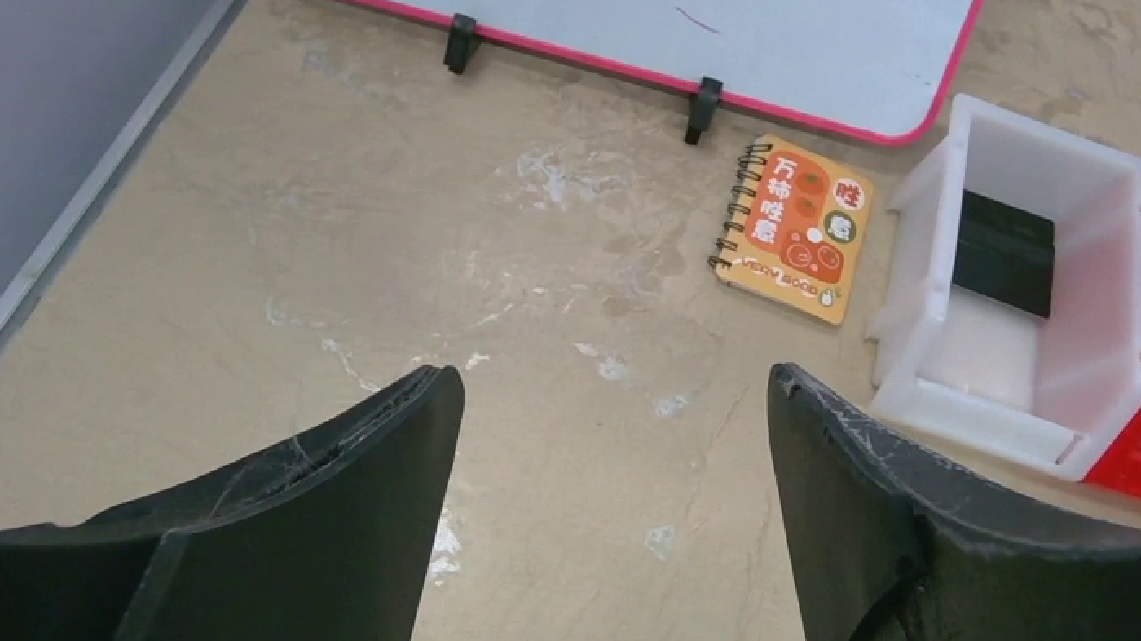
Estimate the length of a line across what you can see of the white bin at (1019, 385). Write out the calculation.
True size ≈ 18.3 cm
Opposite edges: (969, 445), (1074, 136)
Apparent size = √((1074 − 969)² + (445 − 136)²) = 326 px
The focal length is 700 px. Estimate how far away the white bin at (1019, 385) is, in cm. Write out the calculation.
Distance = focal length × true size / apparent size = 700 × 18.3 / 326 = 39.3 cm
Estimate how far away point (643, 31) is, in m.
0.414
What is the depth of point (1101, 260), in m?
0.394
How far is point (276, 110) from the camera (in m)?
0.410
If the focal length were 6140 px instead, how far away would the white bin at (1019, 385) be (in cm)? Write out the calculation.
Distance = focal length × true size / apparent size = 6140 × 18.3 / 326 = 344.7 cm
